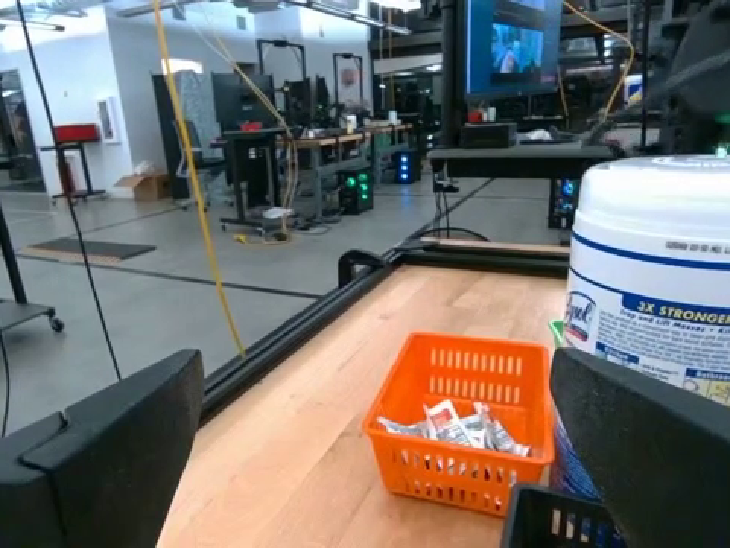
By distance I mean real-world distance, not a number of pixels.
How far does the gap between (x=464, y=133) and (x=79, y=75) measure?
5.208 metres

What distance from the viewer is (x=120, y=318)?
2.272m

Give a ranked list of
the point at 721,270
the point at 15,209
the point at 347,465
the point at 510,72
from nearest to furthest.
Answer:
the point at 721,270, the point at 347,465, the point at 510,72, the point at 15,209

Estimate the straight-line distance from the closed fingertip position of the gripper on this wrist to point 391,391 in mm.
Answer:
255

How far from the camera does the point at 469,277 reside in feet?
2.360

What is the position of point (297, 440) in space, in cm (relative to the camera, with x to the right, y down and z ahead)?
(-5.4, 13.2, 38.6)

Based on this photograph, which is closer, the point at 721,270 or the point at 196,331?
the point at 721,270

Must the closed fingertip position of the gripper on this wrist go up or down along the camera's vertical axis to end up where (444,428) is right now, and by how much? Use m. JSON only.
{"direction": "down", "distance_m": 0.093}

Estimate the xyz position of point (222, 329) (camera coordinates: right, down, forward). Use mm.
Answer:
(-625, 243, 2116)

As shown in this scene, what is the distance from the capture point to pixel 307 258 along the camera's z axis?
3035mm

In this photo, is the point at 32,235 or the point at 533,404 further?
the point at 32,235

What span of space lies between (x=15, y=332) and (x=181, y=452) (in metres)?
2.666

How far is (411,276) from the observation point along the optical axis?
0.740m

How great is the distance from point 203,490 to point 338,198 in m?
3.882

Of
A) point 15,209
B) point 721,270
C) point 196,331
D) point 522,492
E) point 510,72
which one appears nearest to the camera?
point 721,270

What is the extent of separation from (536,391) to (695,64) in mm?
239

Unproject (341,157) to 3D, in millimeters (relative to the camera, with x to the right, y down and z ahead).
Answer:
(-208, -983, 4178)

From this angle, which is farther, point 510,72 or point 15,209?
point 15,209

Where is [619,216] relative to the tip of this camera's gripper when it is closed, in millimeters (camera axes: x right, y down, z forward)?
(96, -42, 88)

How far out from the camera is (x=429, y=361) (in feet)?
1.364

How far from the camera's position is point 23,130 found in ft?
14.018

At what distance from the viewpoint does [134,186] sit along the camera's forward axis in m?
4.839

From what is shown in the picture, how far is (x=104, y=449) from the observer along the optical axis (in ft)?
0.219

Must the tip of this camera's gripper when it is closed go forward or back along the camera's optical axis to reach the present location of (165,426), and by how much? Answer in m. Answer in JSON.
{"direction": "back", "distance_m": 0.025}

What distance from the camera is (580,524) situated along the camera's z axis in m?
0.256

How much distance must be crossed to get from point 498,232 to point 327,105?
6.374 ft

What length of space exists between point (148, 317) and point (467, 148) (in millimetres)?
1917
